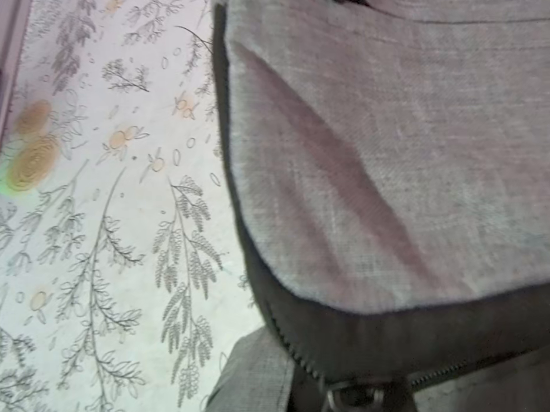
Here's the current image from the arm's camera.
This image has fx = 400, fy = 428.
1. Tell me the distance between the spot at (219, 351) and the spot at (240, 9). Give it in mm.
144 millimeters
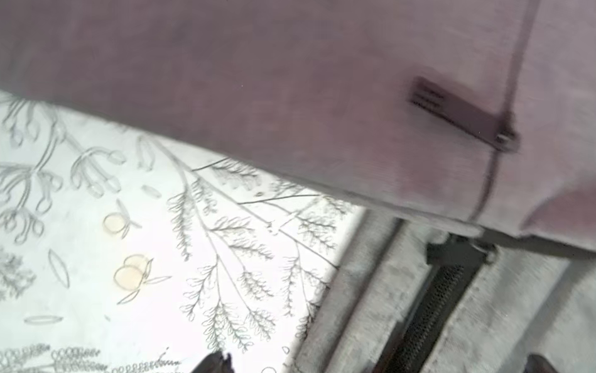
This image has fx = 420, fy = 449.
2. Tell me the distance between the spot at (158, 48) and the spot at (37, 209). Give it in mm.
79 millimeters
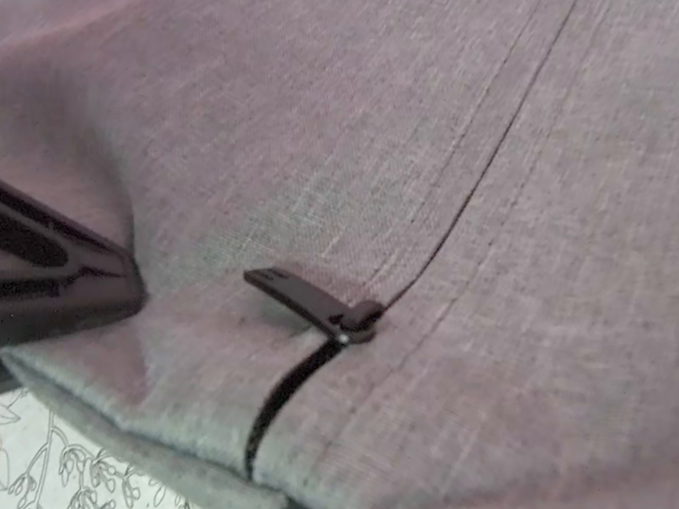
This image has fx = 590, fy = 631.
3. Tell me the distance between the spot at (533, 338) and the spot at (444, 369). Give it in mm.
15 millimeters
